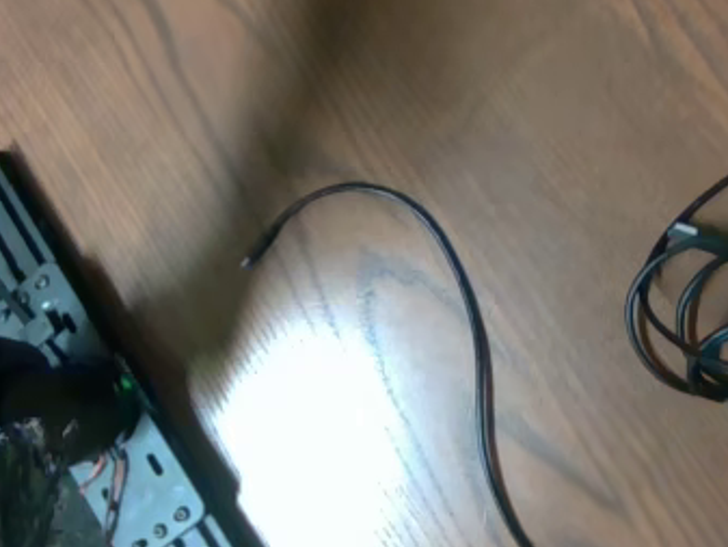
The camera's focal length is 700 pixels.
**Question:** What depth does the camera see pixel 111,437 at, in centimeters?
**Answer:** About 45.3 cm.

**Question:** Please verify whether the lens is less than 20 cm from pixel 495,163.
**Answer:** No.

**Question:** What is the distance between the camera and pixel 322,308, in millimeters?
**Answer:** About 457 mm.

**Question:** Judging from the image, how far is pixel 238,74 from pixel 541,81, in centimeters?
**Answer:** About 20.4 cm.

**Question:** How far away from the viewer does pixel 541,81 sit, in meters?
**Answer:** About 0.422 m.

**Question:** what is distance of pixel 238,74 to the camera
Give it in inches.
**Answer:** About 18.9 in.

